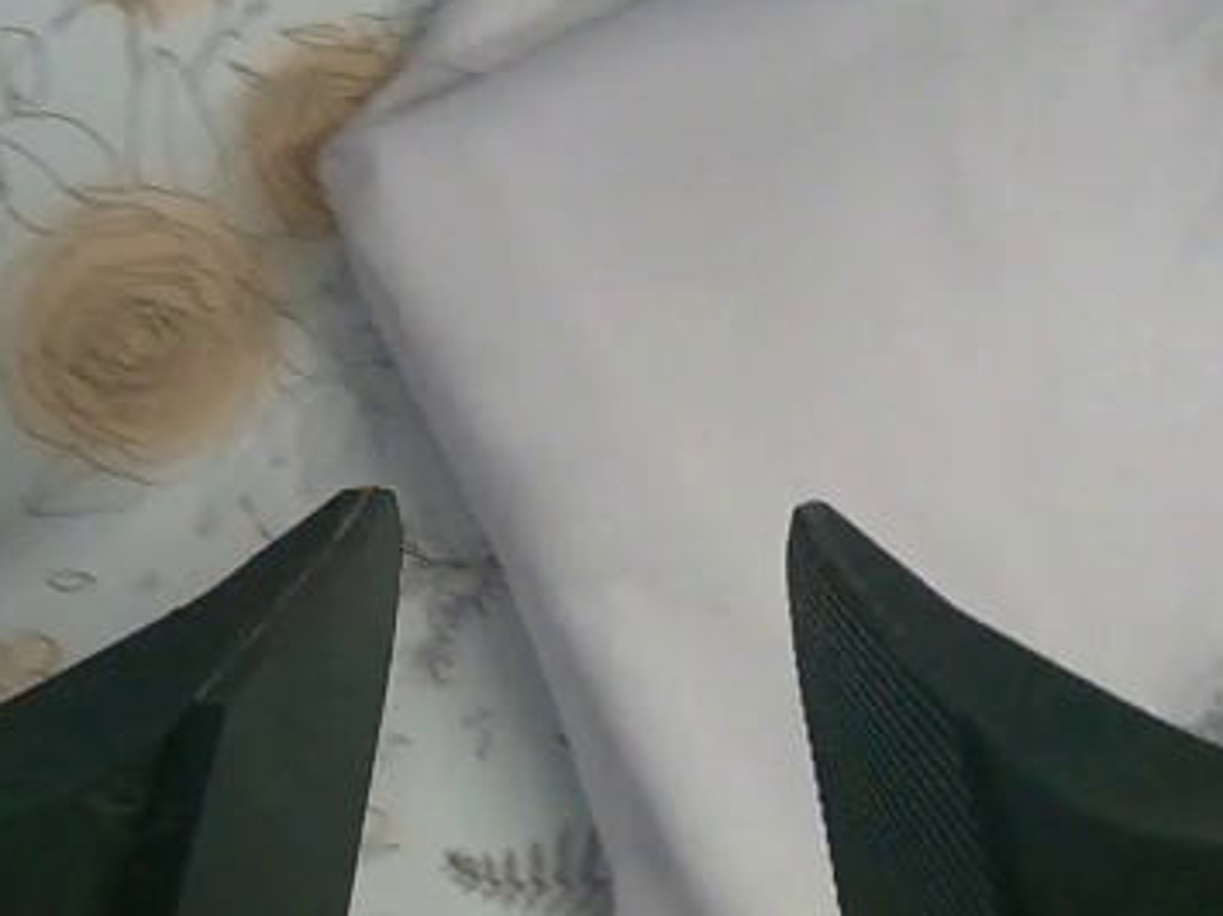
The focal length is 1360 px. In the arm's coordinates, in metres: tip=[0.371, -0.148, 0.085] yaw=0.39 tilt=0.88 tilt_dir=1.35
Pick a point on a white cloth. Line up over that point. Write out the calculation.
White cloth: at (900, 225)
Where the gripper would land: (320, 402)
Error right in the picture ≈ 0.096 m
Error up in the picture ≈ 0.023 m
Picture right, in the arm's axes = (cos(yaw), sin(yaw)) = (cos(0.39), sin(0.39)) = (0.925, 0.380)
Picture up, in the arm's axes = (-sin(yaw), cos(yaw)) = (-0.380, 0.925)
Move = error right · picture right + error up · picture up = 0.096 · (0.925, 0.380) + 0.023 · (-0.380, 0.925) = (0.080, 0.058) m
New position = tip + move = (0.371, -0.148) + (0.080, 0.058) = (0.451, -0.090) m
Distance to move = √(0.080² + 0.058²) = 0.099 m
Already lined up (within 0.02 m)? 0.099 ≥ 0.02, so no
